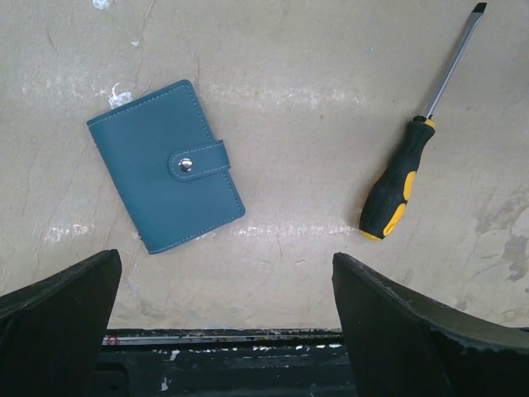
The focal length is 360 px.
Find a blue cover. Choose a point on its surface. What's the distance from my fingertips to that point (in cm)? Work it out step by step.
Where the fingertips would meet: at (224, 260), depth ≈ 14.8 cm
Blue cover: at (151, 134), depth ≈ 23.8 cm
Ahead = object depth − fingertip depth = 23.8 − 14.8 = 9.0 cm
Right of the fingertips ≈ -5.4 cm
Down from the fingertips ≈ -6.9 cm
Total distance = √(ahead² + right² + down²) = √(9.0² + (-5.4)² + (-6.9)²) = 12.6 cm
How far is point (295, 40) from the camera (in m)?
0.259
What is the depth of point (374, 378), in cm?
10.2
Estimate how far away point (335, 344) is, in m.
0.327
